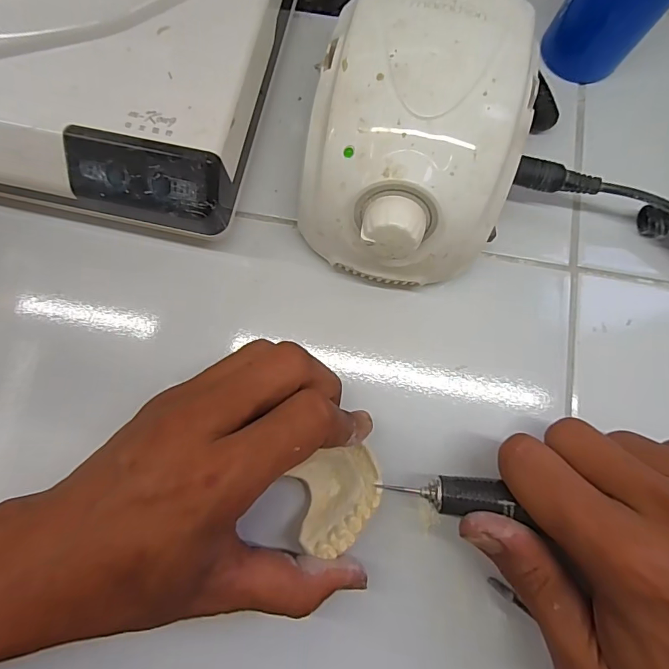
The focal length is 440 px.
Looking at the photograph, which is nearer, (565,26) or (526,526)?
(526,526)

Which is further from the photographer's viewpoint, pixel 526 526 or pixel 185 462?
pixel 526 526

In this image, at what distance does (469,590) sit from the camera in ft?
0.764

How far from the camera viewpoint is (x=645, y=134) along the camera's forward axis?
1.049 ft

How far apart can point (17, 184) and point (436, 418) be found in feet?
0.829

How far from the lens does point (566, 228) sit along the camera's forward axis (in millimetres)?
261

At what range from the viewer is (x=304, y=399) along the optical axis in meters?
0.181

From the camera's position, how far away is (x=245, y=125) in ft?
0.711

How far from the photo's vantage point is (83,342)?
409mm

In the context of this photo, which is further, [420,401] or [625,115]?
[625,115]

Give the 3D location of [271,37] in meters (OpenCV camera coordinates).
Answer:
(-0.035, -0.165, 0.224)

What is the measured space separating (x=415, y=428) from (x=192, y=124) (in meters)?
0.190

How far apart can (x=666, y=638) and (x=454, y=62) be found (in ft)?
0.746

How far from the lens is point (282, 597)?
0.642 ft

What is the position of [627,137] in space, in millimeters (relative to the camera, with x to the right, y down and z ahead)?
(219, -149, 327)

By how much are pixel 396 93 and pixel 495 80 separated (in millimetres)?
43

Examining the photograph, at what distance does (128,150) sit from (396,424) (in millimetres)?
191

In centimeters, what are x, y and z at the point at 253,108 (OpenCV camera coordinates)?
(-4.4, -12.3, 22.3)

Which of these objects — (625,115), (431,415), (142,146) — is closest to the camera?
(142,146)

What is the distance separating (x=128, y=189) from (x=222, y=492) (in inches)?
5.67

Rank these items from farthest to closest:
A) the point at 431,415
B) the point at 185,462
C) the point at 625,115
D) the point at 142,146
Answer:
the point at 625,115
the point at 431,415
the point at 142,146
the point at 185,462

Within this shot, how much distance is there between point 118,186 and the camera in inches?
7.86

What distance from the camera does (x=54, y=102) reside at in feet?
0.608
